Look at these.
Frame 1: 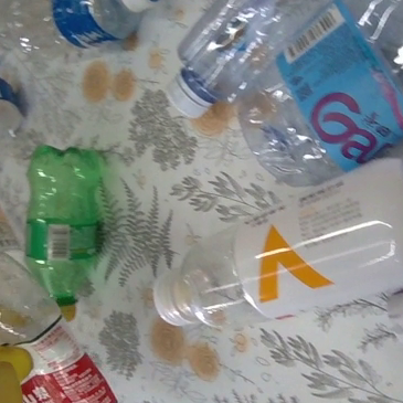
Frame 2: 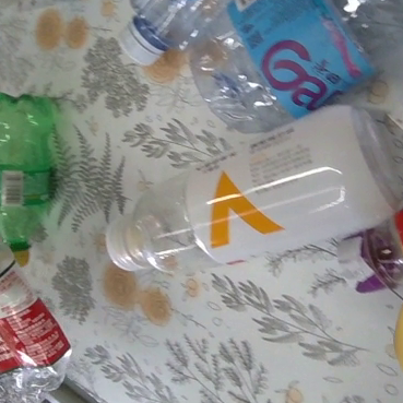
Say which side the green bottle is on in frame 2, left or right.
Left.
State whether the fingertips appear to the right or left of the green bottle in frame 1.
Right.
